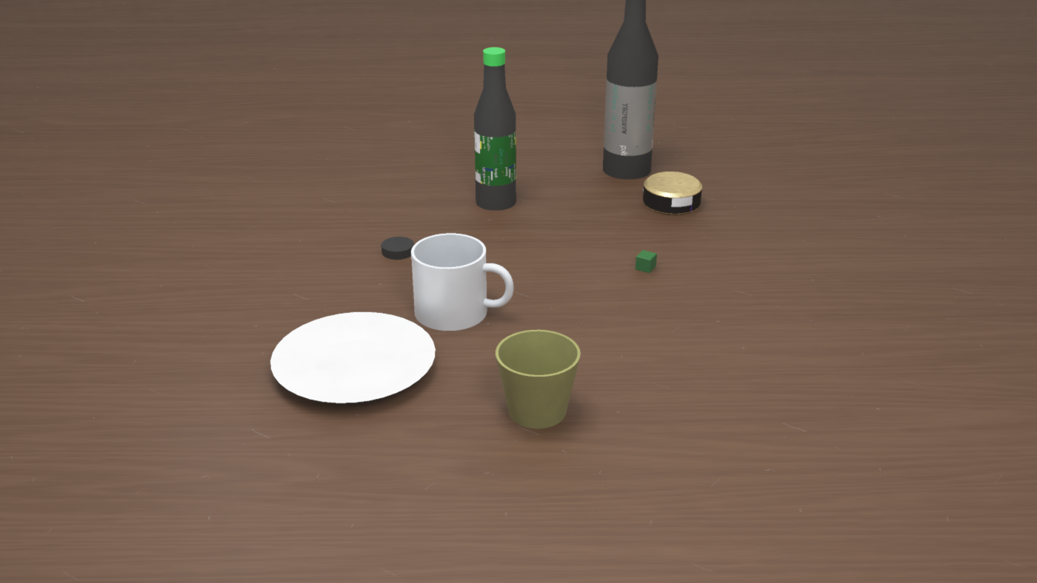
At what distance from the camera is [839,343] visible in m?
1.311

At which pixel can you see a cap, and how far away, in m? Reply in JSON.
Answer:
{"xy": [397, 248], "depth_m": 1.492}

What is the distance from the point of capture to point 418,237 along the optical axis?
154.4 centimetres

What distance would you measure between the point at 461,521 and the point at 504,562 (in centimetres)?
6.8

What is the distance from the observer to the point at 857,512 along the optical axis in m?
1.056

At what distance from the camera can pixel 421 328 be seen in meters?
1.307

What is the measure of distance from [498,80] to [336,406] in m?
0.561

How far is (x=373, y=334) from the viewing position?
4.313 ft

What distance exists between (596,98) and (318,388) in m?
0.987

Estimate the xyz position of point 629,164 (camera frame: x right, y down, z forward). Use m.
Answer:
(0.171, -0.195, 1.699)

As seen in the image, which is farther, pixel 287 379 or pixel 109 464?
pixel 287 379

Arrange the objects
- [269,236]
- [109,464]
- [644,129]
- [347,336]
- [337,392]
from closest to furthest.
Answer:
[109,464] < [337,392] < [347,336] < [269,236] < [644,129]

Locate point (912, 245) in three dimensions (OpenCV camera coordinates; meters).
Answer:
(0.543, -0.064, 1.525)

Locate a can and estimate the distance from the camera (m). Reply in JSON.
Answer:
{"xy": [672, 193], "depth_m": 1.587}

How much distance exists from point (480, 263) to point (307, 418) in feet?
0.919

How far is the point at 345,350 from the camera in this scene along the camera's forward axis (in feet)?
4.237

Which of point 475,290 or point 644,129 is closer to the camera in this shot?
point 475,290

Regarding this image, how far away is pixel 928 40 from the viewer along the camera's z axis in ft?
7.583

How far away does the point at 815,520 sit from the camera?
3.434 ft
